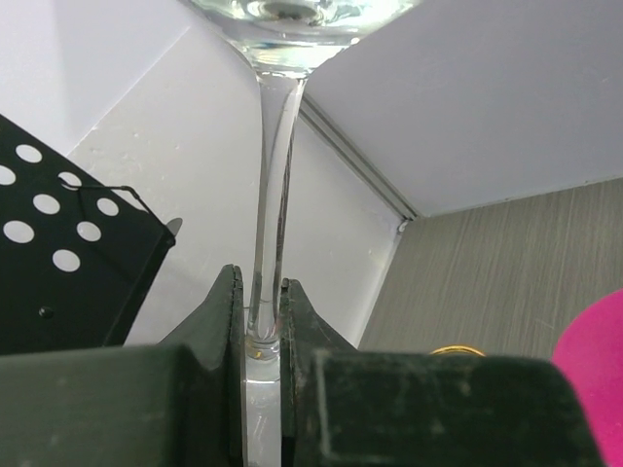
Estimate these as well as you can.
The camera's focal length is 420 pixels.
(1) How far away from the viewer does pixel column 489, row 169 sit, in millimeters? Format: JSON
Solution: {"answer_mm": 777}
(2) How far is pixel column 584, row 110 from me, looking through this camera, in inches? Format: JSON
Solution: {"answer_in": 24.5}
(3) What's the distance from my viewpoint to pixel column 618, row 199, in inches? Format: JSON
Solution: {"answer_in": 24.0}
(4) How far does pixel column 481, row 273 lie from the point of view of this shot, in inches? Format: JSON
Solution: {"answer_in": 27.3}
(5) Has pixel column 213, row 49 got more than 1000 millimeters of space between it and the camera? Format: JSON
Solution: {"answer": false}
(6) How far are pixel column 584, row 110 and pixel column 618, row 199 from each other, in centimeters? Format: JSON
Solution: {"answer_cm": 13.4}
